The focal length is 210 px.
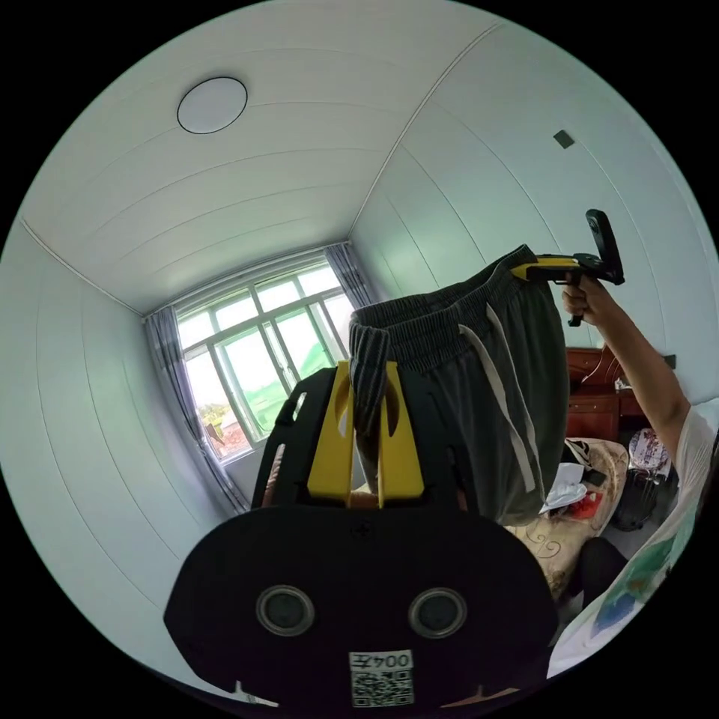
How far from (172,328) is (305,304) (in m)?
1.78

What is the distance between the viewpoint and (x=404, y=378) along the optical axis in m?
0.10

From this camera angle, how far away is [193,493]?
4.899 feet

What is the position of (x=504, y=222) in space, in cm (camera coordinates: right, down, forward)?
(104.5, -103.4, 110.6)

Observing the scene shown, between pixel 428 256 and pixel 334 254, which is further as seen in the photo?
pixel 334 254

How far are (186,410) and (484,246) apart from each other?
336.3cm

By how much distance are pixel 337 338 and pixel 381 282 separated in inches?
37.68

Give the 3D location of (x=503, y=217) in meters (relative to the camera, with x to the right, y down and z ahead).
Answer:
(1.037, -1.069, 1.089)

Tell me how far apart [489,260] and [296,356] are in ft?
7.70

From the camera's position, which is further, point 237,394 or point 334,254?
point 334,254

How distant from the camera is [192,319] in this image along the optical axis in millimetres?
2205

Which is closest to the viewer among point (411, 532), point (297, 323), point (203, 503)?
point (411, 532)

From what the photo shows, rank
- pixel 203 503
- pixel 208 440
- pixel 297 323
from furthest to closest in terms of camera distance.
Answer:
pixel 297 323
pixel 208 440
pixel 203 503

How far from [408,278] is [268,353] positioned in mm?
1929

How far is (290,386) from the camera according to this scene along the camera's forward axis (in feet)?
8.23

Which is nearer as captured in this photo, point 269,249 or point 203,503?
point 203,503

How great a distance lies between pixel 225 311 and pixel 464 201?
291.7 centimetres

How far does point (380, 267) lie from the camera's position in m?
2.58

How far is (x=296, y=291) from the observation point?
276.0 centimetres

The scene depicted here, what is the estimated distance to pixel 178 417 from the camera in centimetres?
183.6

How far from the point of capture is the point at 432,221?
1.62 meters

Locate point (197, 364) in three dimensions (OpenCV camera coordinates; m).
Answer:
(-2.037, -0.011, 2.165)

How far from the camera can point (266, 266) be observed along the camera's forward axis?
249.4 cm
